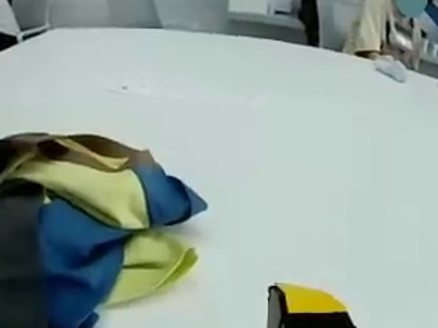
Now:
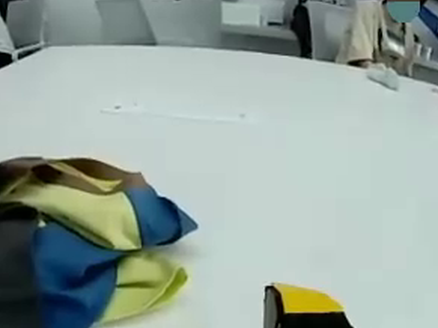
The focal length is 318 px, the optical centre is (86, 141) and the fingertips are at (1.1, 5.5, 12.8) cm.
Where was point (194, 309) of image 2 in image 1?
[202, 291]
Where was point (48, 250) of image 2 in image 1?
[53, 228]
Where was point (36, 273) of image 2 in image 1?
[41, 251]
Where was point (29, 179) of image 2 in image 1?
[34, 155]
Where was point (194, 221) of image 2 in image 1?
[203, 201]
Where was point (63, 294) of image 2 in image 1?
[68, 273]
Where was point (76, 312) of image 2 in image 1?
[81, 292]
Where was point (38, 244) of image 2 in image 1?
[43, 221]
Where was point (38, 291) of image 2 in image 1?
[42, 270]
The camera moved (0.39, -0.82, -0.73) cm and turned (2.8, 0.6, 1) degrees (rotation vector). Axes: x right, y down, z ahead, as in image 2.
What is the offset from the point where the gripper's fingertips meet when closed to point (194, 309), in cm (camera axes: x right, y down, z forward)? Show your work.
Match in image 1: (202, 291)
Lens distortion: too large to triangulate
Estimated depth ≈ 21.3 cm
Right of the camera ≈ 8.4 cm
Down from the camera ≈ 13.1 cm
From the fingertips = (right, down, depth) - fingertips = (8.4, 13.1, 21.3) - (1.1, 5.5, 12.8) = (7.3, 7.6, 8.5) cm
If I closed now, would that point be between the fingertips? no
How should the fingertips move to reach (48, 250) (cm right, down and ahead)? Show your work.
Match in image 1: (53, 228)
Lens distortion: small
Corrected for the turn = (53, 228) rotated by (-2.8, -0.6, -1) degrees = (51, 246)
Parallax in y = 246 - 250 = -4 px, too small to triangulate
Estimated depth ≈ 23.3 cm
Right of the camera ≈ -2.9 cm
Down from the camera ≈ 8.4 cm
From the fingertips = (right, down, depth) - fingertips = (-2.9, 8.4, 23.3) - (1.1, 5.5, 12.8) = (-4.0, 2.9, 10.5) cm
If I closed now, would that point be between the fingertips? no
